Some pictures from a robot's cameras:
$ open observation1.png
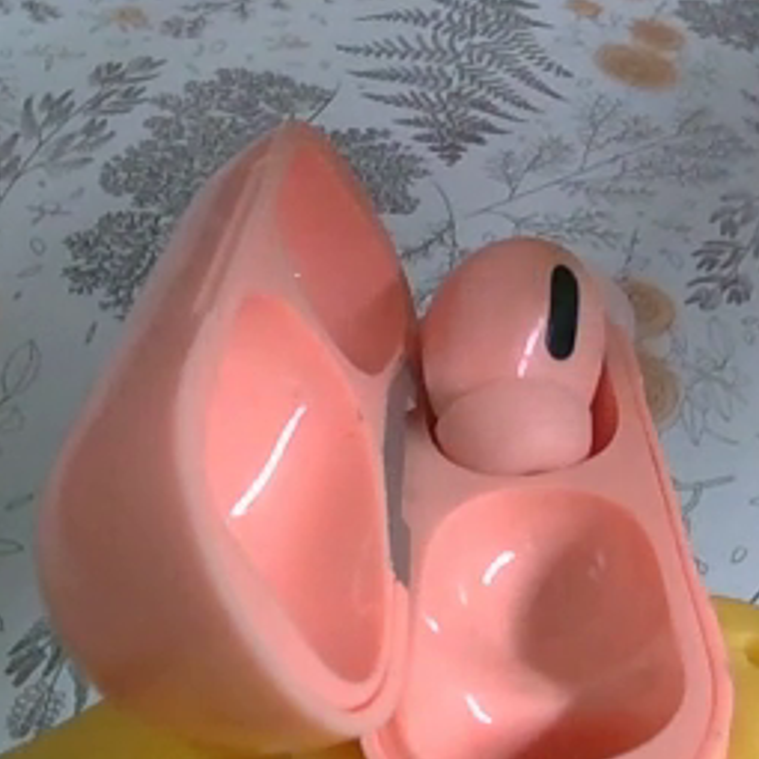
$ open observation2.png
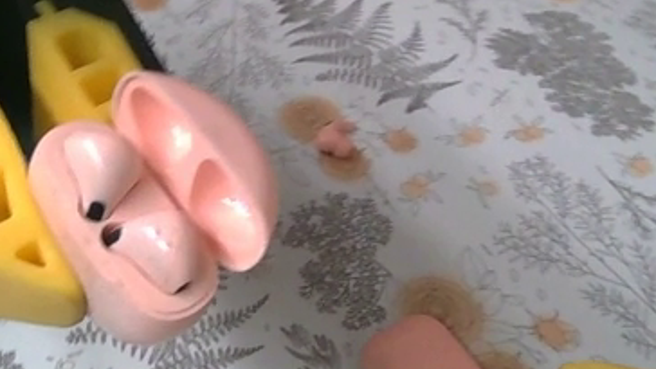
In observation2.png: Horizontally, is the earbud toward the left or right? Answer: left
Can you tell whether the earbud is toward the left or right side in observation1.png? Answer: right
